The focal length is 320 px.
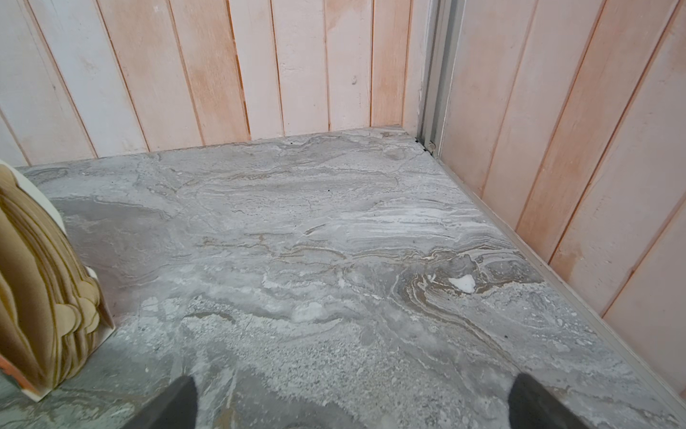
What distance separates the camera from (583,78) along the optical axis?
279 mm

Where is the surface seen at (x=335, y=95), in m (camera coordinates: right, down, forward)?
(-0.011, -0.167, 0.479)

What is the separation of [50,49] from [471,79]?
1.681 ft

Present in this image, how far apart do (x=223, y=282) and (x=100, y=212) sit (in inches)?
7.26

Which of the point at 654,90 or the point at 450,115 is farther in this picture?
the point at 450,115

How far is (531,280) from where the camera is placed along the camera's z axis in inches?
10.54

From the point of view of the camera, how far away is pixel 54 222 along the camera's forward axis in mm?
216

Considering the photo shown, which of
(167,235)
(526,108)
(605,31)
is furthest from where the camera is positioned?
(526,108)

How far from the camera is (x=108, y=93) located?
1.353 ft

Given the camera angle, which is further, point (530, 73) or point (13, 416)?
point (530, 73)

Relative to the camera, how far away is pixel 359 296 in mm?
261

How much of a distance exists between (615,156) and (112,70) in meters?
0.54

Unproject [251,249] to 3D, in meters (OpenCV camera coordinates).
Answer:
(-0.086, 0.031, 0.304)

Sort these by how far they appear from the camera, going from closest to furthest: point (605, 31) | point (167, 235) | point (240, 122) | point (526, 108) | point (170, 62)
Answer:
point (605, 31), point (167, 235), point (526, 108), point (170, 62), point (240, 122)

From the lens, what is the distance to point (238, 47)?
419 mm

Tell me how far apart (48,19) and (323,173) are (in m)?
0.34

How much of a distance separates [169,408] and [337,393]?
138 mm

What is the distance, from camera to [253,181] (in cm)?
39.4

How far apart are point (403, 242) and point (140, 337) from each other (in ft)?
0.73

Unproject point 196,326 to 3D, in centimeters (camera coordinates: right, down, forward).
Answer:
(-10.8, 7.7, 24.2)

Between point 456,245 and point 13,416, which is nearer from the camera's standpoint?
point 13,416

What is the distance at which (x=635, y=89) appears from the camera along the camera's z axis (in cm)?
24.1

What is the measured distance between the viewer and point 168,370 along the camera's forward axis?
21.6cm
